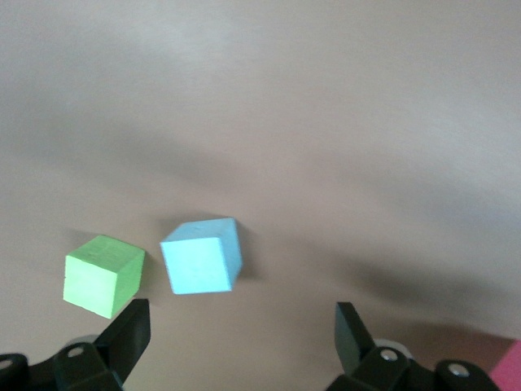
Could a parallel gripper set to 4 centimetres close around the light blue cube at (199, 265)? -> no
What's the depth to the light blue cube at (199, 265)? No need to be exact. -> 31 centimetres
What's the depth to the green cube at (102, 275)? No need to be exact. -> 33 centimetres
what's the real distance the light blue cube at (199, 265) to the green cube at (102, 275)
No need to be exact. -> 11 centimetres
